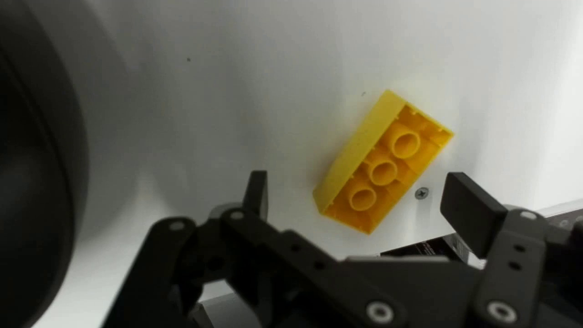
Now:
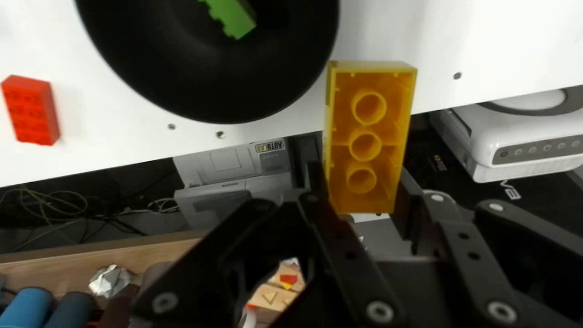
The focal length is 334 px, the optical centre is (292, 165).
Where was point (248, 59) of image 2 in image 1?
out of view
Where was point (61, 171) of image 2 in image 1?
out of view
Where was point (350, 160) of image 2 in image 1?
moved
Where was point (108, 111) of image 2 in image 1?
out of view
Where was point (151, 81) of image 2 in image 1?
out of view
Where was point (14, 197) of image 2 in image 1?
out of view
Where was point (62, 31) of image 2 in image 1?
out of view
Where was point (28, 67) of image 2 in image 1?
out of view
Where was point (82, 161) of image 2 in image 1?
out of view
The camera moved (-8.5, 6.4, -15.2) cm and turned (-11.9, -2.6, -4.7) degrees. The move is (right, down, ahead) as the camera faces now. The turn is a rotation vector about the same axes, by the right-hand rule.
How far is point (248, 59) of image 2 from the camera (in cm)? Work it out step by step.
Match in image 1: out of view, so can't triangulate
Depth ≈ 30.0 cm
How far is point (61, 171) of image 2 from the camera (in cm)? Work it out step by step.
Match in image 1: out of view, so can't triangulate
Depth ≈ 37.8 cm
